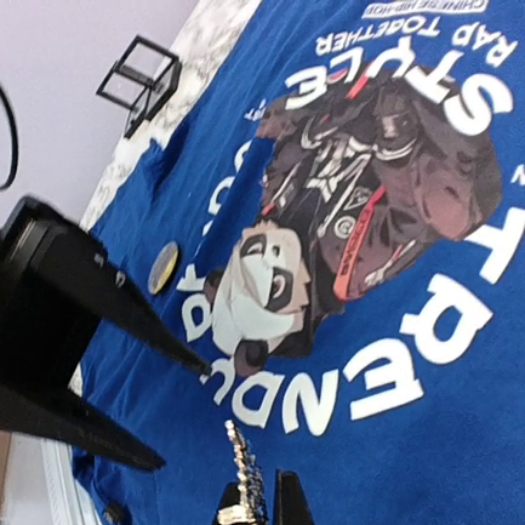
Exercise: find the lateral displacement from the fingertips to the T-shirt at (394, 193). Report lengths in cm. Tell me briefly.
6.4 cm to the right, roughly.
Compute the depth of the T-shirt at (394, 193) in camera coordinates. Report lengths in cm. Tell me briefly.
Roughly 16.7 cm.
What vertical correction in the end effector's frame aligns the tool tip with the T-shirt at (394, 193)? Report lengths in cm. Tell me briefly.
The gripper should go 5.1 cm up.
